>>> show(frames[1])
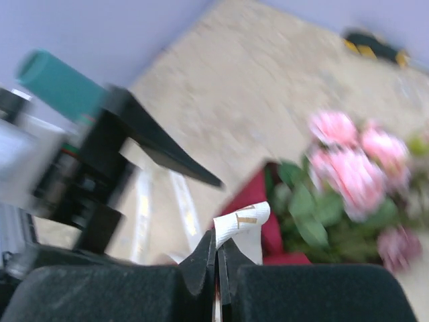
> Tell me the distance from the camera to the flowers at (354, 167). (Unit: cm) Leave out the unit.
29.7
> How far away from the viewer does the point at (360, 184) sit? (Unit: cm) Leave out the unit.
28.8
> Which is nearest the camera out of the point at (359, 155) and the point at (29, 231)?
point at (359, 155)
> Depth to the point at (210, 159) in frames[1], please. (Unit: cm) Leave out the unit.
50.7
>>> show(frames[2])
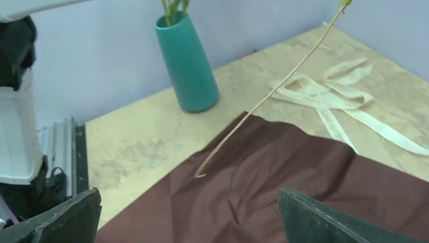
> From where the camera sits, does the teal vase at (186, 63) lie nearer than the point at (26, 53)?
no
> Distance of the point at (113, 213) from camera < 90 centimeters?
yes
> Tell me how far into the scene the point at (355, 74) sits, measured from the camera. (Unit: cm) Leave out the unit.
71.2
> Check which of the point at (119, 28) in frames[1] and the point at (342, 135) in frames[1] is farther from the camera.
point at (119, 28) in frames[1]
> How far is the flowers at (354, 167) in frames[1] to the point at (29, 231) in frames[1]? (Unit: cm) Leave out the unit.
67.9
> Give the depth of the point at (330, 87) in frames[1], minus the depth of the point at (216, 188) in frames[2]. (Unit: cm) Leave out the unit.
-10.8
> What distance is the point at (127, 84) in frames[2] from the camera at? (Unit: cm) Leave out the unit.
82.8
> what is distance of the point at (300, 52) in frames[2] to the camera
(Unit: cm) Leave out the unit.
82.4
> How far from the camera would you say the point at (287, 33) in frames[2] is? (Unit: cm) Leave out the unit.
89.4
